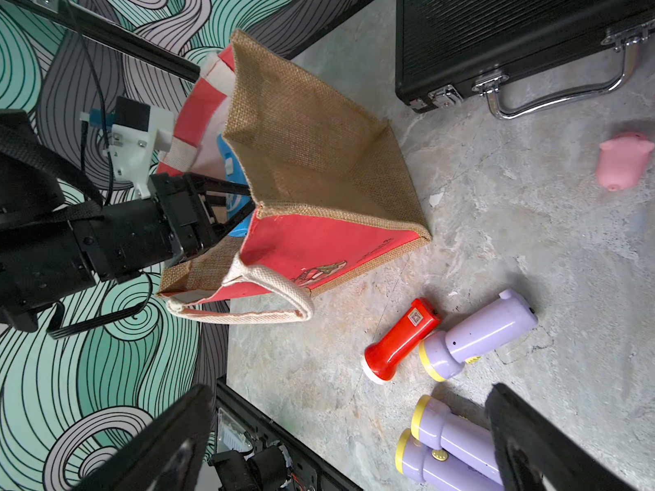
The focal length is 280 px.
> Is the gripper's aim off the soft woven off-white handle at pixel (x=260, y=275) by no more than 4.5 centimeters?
No.
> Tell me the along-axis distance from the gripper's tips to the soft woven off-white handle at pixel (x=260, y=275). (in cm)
The soft woven off-white handle at pixel (x=260, y=275) is 13.4 centimeters ahead.
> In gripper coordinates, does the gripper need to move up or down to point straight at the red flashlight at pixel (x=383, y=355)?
In gripper coordinates, the vertical direction toward the red flashlight at pixel (x=383, y=355) is down.
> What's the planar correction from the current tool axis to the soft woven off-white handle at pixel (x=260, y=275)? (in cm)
The alignment correction needed for the soft woven off-white handle at pixel (x=260, y=275) in the gripper's frame is 7.1 centimeters to the left and 3.9 centimeters down.
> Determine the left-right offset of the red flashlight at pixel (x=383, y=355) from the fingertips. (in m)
0.050 meters to the right to line up with the red flashlight at pixel (x=383, y=355).
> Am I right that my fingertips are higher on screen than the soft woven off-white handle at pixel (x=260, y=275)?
No.
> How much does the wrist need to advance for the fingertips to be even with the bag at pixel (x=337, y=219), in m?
Roughly 0.176 meters ahead of the tips.
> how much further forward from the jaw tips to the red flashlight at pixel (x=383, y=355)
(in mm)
That'd be 193 millimeters.
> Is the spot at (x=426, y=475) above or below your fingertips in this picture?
The spot at (x=426, y=475) appears below the fingertips in the picture.
